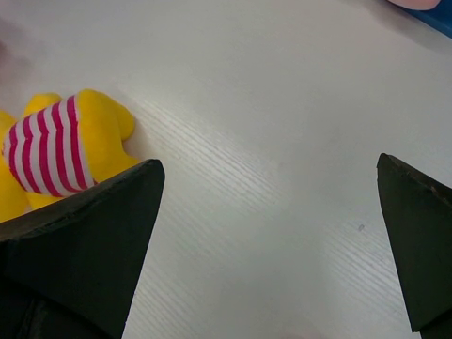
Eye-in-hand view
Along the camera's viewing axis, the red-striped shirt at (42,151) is 28.0 centimeters out.
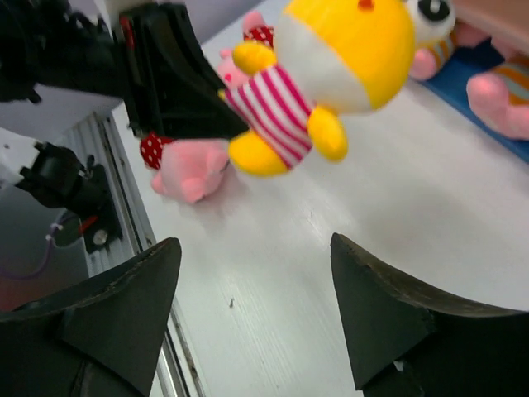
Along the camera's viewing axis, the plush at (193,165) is 46.5 centimeters out.
